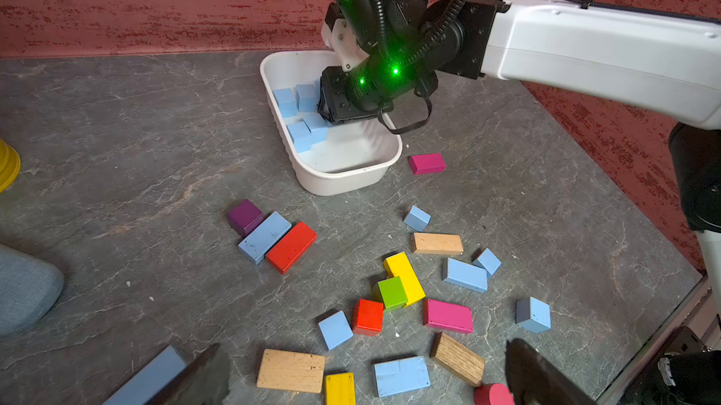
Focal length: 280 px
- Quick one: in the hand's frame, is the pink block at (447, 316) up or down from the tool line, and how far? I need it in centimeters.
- 19.6 cm down
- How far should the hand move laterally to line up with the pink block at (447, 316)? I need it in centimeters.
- 9.9 cm to the right
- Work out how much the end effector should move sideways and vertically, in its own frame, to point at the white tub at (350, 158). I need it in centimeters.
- 2.8 cm to the left, 6.9 cm down
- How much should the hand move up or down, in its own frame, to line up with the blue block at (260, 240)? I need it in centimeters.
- 11.0 cm down
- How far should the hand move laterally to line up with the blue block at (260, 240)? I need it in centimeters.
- 12.8 cm to the left
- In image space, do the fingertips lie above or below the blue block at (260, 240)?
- below
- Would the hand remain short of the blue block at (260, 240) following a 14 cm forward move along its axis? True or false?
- true
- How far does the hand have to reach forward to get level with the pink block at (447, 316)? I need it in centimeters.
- roughly 18.6 cm
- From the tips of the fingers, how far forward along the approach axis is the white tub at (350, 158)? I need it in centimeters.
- roughly 37.4 cm
